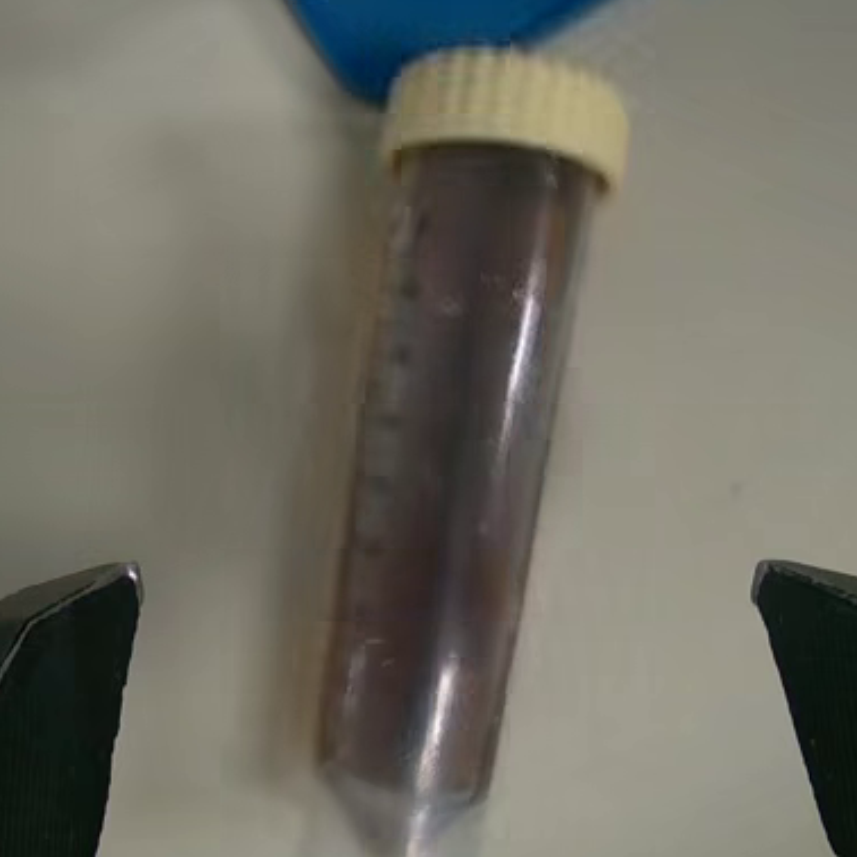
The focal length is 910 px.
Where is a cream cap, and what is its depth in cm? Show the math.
Position in the image: (468, 94)
Opposite edges: (390, 98), (626, 127)
Apparent size = sqrt((626 - 390)^2 + (127 - 98)^2) = 238 px
Physical size: about 3.3 cm
Depth = focal length * physical size / apparent size = 910 * 3.3 / 238 = 12.6 cm
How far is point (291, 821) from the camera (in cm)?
15.1
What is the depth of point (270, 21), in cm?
14.2
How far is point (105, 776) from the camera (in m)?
0.090
